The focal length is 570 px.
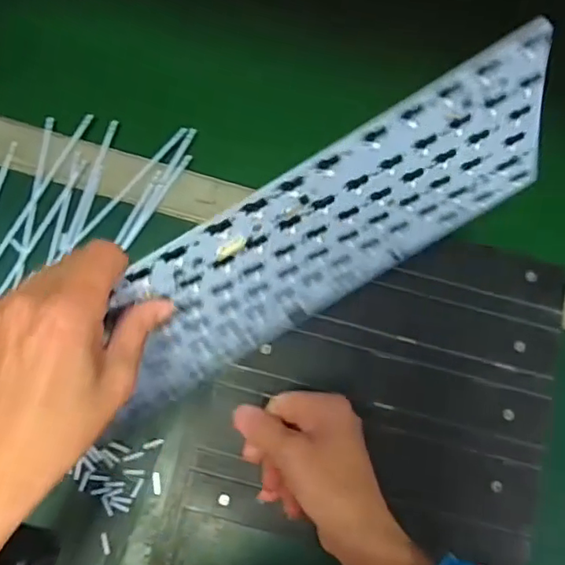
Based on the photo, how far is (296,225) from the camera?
0.283 metres

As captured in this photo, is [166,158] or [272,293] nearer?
[272,293]

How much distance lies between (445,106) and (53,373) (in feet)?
0.668

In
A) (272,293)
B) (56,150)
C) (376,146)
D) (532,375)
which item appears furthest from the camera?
(56,150)

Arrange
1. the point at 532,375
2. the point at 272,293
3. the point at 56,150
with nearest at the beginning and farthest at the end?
the point at 272,293 → the point at 532,375 → the point at 56,150

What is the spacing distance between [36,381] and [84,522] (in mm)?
233

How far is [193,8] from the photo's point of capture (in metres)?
0.716

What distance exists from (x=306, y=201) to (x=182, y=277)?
0.230ft

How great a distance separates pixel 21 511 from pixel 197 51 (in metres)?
0.631

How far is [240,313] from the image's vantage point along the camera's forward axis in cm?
32.4

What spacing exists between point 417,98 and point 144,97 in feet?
1.701

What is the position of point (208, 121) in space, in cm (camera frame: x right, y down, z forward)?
(-9.6, -21.0, 74.9)

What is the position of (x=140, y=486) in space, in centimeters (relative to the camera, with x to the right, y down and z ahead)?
(-10.4, 14.9, 42.0)

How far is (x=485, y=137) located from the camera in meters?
0.293

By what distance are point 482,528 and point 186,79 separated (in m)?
0.598

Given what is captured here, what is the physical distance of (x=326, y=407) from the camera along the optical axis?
0.324m

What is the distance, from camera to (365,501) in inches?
11.24

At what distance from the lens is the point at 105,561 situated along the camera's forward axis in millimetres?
406

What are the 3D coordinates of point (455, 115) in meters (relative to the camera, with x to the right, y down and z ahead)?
(0.081, -0.079, 0.268)

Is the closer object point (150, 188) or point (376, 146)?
point (376, 146)

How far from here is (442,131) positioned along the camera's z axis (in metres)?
0.273

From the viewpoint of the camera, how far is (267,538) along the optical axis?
0.411 m
